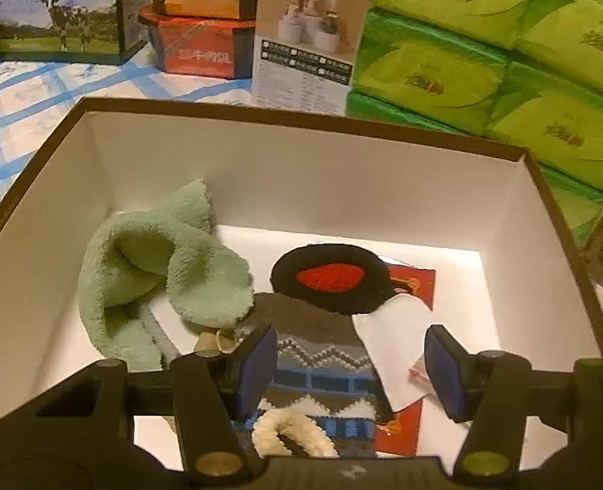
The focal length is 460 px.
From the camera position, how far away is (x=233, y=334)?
0.921ft

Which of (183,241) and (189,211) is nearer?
(183,241)

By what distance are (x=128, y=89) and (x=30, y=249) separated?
351 millimetres

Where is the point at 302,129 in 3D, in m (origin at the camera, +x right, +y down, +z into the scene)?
(0.000, -0.080, 0.310)

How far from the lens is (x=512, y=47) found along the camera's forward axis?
0.32 meters

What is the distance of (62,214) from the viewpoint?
29.7 centimetres

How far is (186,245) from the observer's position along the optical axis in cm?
28.9

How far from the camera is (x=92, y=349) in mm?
298

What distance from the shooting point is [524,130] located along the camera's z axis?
1.146 feet

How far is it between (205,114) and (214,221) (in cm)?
8.7

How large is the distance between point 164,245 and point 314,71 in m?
0.27

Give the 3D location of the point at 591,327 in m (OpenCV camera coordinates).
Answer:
(0.154, 0.047, 0.207)

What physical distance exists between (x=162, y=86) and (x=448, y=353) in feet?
1.79

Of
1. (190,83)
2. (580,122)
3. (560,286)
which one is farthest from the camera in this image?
(190,83)

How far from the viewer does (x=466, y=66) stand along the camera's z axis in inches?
13.52

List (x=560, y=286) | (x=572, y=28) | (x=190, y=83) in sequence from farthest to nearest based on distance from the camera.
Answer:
1. (x=190, y=83)
2. (x=572, y=28)
3. (x=560, y=286)

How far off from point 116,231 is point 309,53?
28.9 cm

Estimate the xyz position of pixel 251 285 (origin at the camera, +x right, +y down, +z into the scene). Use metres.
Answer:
(-0.037, 0.030, 0.336)

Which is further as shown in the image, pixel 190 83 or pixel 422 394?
pixel 190 83

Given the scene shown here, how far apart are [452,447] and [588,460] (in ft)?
0.80

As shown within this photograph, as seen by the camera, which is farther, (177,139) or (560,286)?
(177,139)

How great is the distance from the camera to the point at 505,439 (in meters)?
0.06

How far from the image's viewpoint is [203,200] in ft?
1.10
